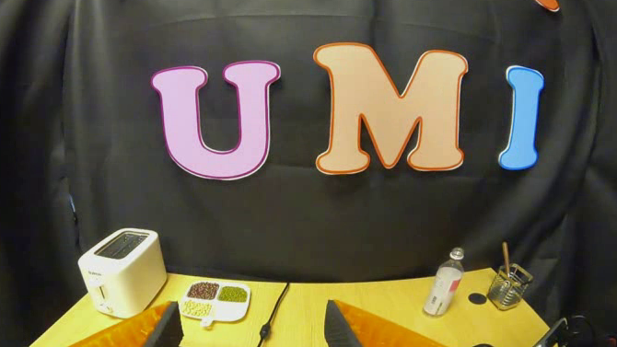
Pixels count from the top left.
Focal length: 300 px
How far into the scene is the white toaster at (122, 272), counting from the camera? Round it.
19 in.

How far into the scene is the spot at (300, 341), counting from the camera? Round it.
20 in.

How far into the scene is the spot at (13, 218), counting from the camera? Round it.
19 in.

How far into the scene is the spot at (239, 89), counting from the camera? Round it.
24 in.

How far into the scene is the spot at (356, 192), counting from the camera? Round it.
26 in.

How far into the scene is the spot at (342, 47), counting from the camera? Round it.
22 in.

